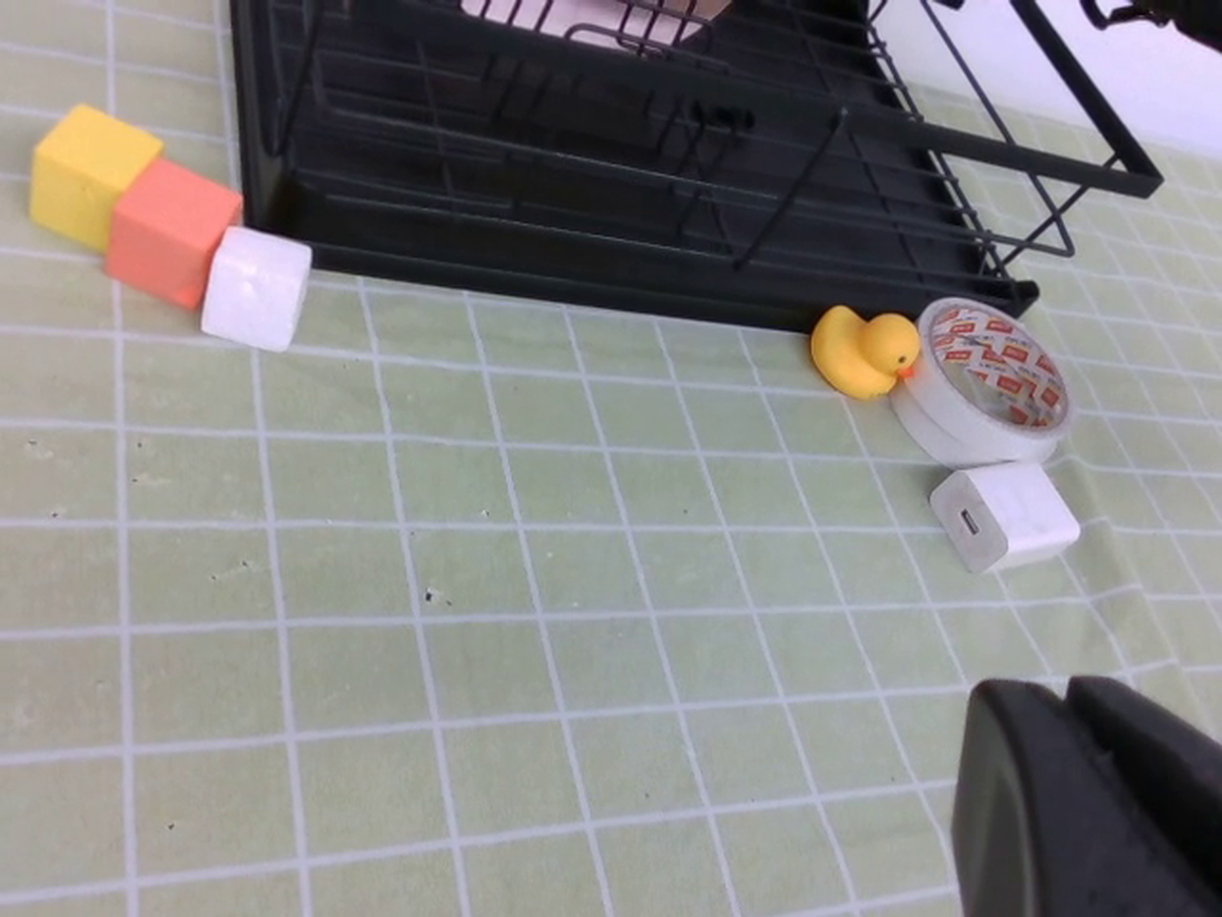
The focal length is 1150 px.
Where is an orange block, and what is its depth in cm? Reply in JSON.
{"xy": [172, 218], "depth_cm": 42.4}
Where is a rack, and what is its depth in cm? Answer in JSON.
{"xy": [739, 167], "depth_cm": 63.8}
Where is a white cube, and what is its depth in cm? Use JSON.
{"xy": [260, 272], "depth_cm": 42.8}
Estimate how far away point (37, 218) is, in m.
0.44
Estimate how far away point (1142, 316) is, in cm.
77.2
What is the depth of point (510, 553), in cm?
44.3
